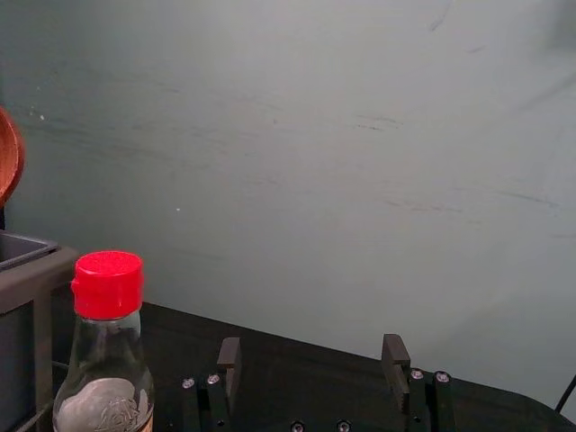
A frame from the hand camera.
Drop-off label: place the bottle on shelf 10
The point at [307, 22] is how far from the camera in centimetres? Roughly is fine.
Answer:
61 cm.
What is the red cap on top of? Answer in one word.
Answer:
bottle
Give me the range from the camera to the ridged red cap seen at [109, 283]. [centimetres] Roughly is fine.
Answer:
16 cm.
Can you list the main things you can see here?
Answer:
bottle, grey container, gripper fingers, wall
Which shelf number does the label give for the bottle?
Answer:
The label says the bottle goes on shelf 10.
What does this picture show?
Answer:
A clear glass bottle with a red cap stands beside a grey container, with black gripper fingers at the bottom and a scuffed grey wall behind.
